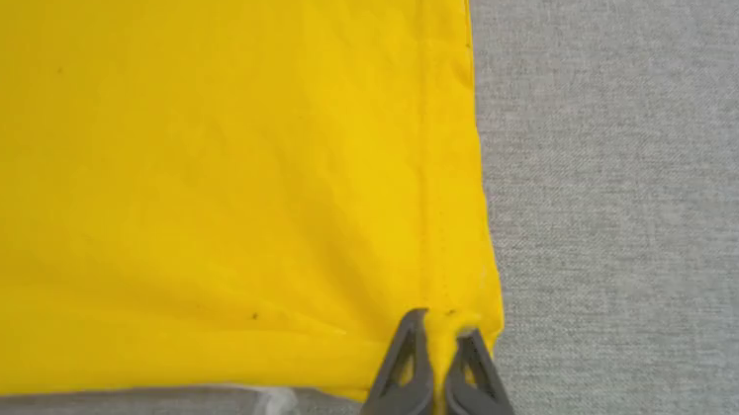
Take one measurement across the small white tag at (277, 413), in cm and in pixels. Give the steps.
Real size ≈ 1.3 cm
Endpoints: (252, 413), (301, 413)
Size in pixels = 301 - 252 = 49 px
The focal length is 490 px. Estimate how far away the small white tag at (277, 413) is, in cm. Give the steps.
Depth = focal length * real size / size in pixels = 490 * 1.3 / 49 = 13.0 cm
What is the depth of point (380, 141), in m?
0.144
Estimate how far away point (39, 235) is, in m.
0.140
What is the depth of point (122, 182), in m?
0.145
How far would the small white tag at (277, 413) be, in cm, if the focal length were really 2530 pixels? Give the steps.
Depth = focal length * real size / size in pixels = 2530 * 1.3 / 49 = 67.1 cm
